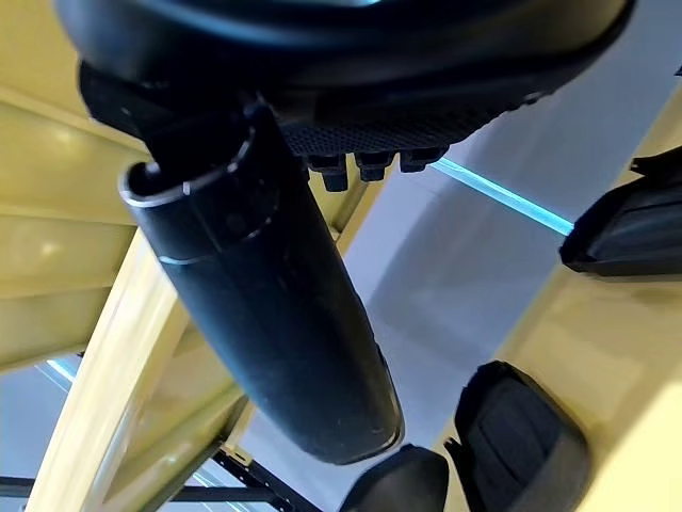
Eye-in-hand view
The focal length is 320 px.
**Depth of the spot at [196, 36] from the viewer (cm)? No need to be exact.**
Somewhere near 4 cm.

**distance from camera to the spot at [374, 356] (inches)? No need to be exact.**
The spot at [374, 356] sits about 3 in away.

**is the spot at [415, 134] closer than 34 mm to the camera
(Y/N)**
N

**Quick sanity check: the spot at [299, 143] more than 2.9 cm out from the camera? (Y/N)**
Y

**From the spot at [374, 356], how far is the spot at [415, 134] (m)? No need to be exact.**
Best guess: 0.05 m.

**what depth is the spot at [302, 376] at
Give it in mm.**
I'd say 65 mm.

